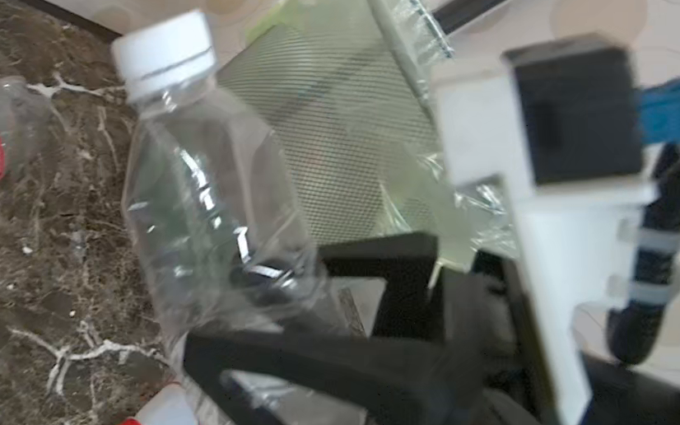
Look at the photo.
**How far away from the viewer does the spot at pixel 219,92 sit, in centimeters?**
Its depth is about 18.1 centimeters.

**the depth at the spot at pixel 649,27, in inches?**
Roughly 31.5 inches.

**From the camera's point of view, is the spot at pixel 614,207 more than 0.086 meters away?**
yes

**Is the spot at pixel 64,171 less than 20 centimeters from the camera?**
no

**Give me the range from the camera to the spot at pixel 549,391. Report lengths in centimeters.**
Roughly 17.5 centimeters.

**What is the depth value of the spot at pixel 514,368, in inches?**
The camera is 7.0 inches from the spot at pixel 514,368.

